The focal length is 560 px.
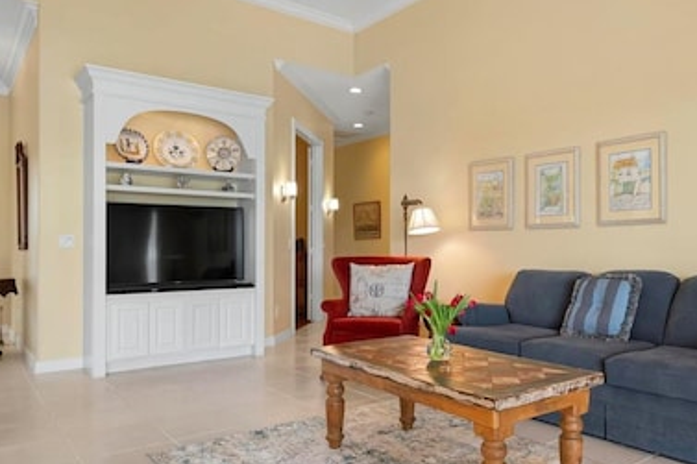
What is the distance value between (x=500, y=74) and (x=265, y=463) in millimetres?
3784

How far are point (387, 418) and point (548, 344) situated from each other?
1.12 metres

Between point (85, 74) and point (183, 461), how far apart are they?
3603mm

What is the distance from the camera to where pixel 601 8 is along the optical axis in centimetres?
409

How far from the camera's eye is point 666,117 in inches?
143

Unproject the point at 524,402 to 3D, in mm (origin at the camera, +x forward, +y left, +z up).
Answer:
(2105, -698, -672)

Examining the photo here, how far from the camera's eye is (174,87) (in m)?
5.45

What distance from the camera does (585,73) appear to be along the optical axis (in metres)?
4.20

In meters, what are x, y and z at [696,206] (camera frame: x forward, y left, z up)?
(3.47, -2.33, 0.17)

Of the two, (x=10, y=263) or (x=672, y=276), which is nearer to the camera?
(x=672, y=276)

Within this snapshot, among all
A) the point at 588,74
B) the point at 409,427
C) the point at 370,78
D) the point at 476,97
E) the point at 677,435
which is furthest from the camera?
the point at 370,78

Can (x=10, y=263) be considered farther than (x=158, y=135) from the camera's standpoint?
Yes

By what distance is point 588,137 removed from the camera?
416 cm

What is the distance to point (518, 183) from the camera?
4737 mm

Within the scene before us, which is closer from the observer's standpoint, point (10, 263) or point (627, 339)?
point (627, 339)

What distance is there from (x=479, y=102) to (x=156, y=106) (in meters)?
3.01

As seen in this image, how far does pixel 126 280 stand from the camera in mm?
5444

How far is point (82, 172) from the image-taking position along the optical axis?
5370 millimetres

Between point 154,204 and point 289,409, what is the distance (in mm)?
2782

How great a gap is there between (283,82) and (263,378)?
11.6ft

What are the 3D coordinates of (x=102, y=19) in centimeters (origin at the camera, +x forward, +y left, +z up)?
(546, 222, 195)

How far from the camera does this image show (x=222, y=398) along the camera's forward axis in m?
4.21

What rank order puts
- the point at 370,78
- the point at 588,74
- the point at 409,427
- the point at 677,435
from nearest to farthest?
the point at 677,435, the point at 409,427, the point at 588,74, the point at 370,78
